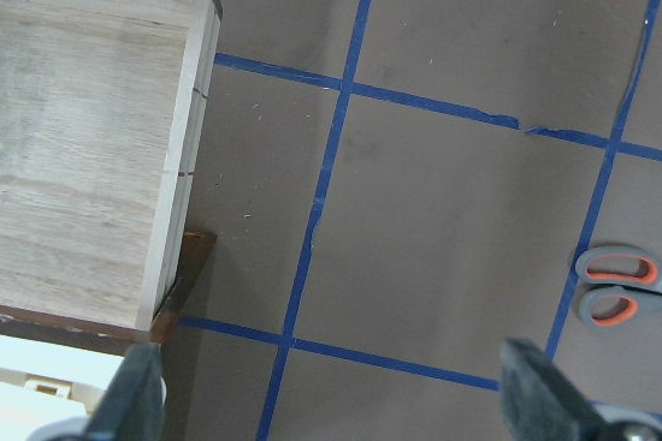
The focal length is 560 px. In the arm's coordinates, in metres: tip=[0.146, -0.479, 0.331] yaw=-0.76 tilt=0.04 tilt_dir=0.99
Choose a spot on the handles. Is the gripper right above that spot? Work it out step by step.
Handles: at (600, 276)
Going straight down, the gripper lands at: (305, 194)
Gap right in the picture ≈ 0.260 m
Gap up in the picture ≈ -0.077 m
Picture right, in the arm's axes = (cos(yaw), sin(yaw)) = (cos(-0.76), sin(-0.76)) = (0.725, -0.689)
Picture up, in the arm's axes = (-sin(yaw), cos(yaw)) = (0.689, 0.725)
Move = gap right × picture right + gap up × picture up = 0.260 × (0.725, -0.689) + (-0.077) × (0.689, 0.725) = (0.135, -0.235) m
Target = tip + move = (0.146, -0.479) + (0.135, -0.235) = (0.281, -0.714) m
Distance to move = √(0.135² + (-0.235)²) = 0.271 m
Lined up (within 0.02 m)? 0.271 ≥ 0.02, so no
